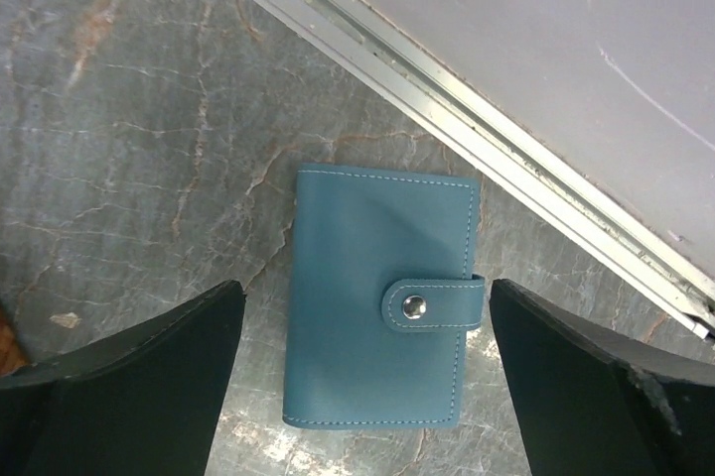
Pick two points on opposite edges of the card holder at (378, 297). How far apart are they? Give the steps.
Physical size ≈ 10.4 cm
Edges: (379, 427), (393, 171)
Size in pixels = √((393 - 379)² + (427 - 171)²) = 256 px
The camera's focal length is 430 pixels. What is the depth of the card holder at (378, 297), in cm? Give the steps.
Distance from the camera = focal length · physical size / size in pixels = 430 · 10.4 / 256 = 17.5 cm
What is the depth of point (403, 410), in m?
0.17
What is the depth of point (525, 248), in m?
0.20
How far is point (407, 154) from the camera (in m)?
0.19
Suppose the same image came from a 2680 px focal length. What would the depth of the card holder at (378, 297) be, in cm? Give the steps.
Distance from the camera = focal length · physical size / size in pixels = 2680 · 10.4 / 256 = 108.9 cm
